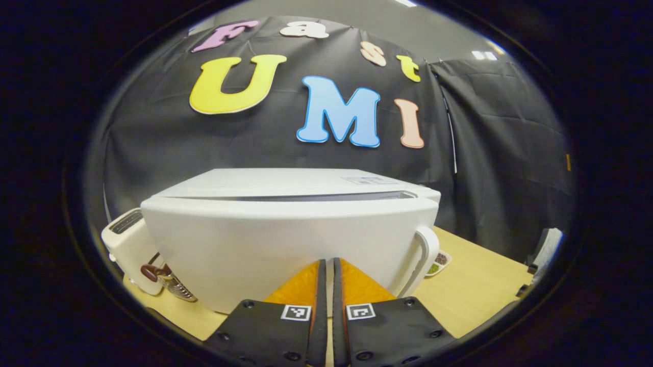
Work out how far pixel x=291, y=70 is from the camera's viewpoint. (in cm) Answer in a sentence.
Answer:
The camera is 47.3cm from pixel x=291, y=70.
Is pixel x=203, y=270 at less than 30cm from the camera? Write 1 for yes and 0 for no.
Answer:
1
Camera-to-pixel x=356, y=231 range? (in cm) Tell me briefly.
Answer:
Roughly 13.9cm.
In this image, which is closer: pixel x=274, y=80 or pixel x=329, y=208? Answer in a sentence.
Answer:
Pixel x=329, y=208 is nearer the lens.
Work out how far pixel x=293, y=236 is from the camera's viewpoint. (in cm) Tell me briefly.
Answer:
About 12.8cm.
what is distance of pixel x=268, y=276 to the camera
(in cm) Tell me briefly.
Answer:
Estimated at 13.1cm.
